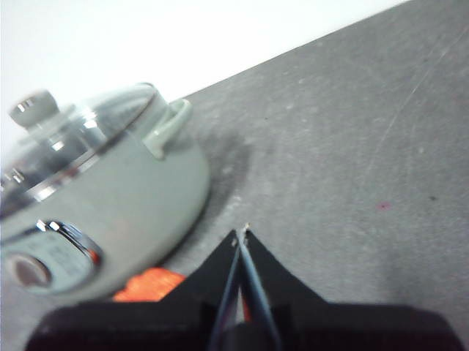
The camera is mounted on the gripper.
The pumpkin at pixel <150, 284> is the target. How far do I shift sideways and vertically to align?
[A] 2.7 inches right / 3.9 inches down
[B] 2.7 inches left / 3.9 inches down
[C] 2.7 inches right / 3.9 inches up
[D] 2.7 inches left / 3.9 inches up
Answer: [B]
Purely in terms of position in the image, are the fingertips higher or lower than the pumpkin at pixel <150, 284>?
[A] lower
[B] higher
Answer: [B]
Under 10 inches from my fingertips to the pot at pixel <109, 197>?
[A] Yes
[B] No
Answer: [A]
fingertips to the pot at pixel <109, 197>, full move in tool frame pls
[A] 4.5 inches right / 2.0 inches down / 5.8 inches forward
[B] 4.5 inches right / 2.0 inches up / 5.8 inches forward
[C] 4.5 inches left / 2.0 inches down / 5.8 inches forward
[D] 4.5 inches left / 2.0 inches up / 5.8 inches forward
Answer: [C]
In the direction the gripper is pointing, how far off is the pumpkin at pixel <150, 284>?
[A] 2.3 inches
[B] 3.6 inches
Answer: [B]
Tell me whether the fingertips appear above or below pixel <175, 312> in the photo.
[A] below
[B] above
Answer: [B]
